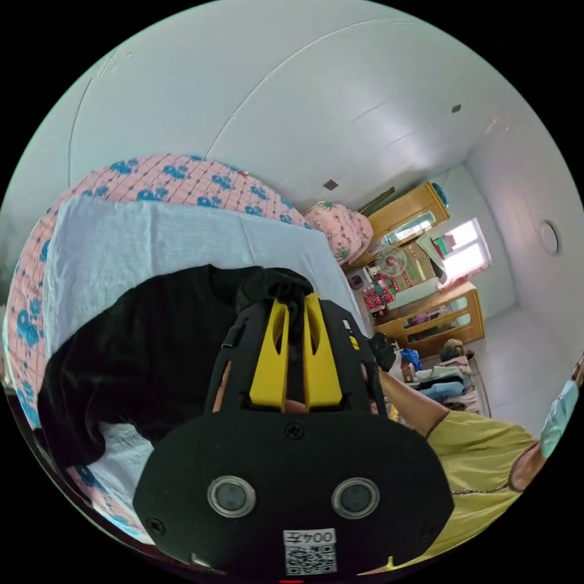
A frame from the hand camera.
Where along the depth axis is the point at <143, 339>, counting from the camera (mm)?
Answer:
320 mm.
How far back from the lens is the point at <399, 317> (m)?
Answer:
3.459 m.
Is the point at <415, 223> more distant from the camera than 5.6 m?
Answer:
Nope.
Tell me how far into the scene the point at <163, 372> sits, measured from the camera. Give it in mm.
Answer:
328 mm.
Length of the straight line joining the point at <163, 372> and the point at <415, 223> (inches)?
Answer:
150.2 in.
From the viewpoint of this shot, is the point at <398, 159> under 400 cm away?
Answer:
Yep.
